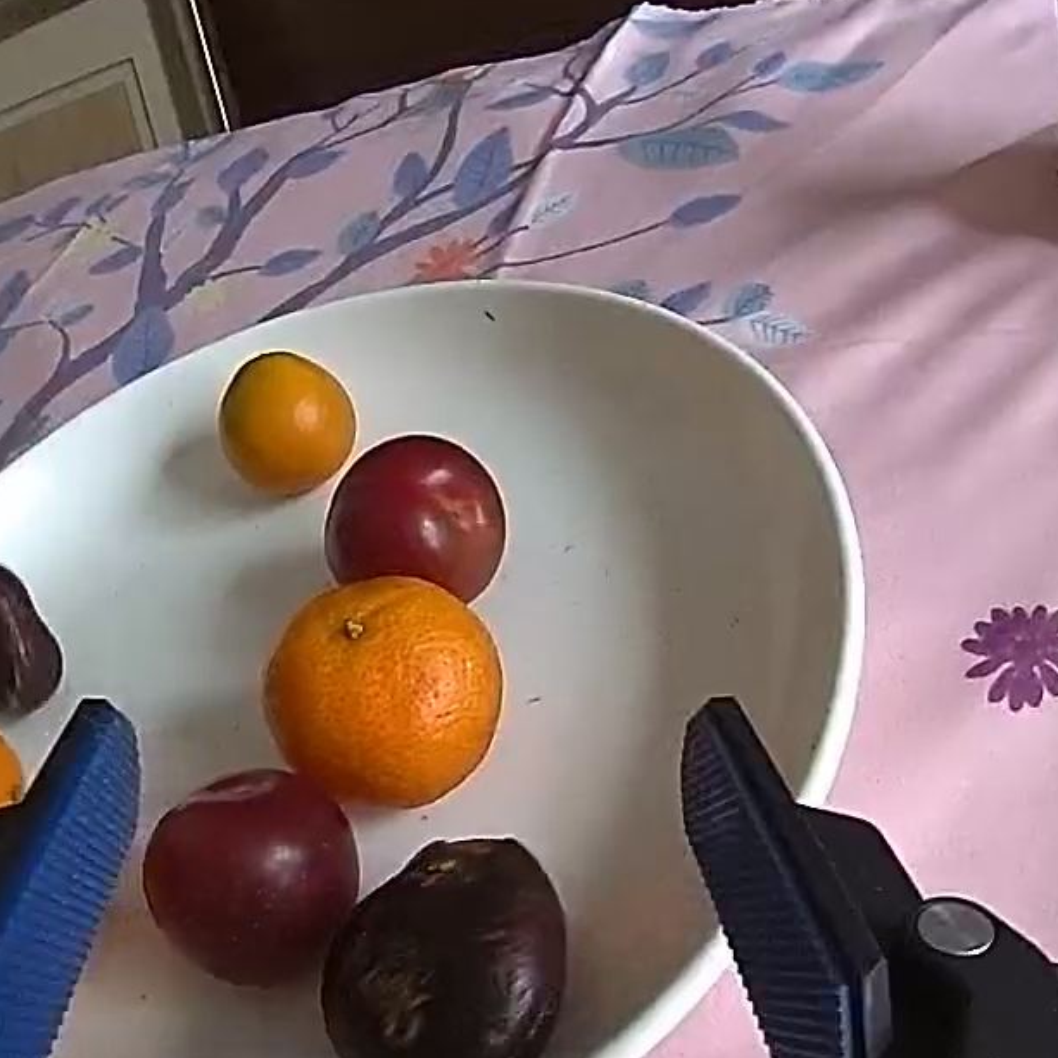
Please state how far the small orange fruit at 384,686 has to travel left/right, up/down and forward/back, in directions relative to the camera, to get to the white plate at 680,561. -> 6.3 centimetres to the right / 1.8 centimetres up / 3.9 centimetres forward
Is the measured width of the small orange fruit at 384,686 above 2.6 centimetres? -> yes
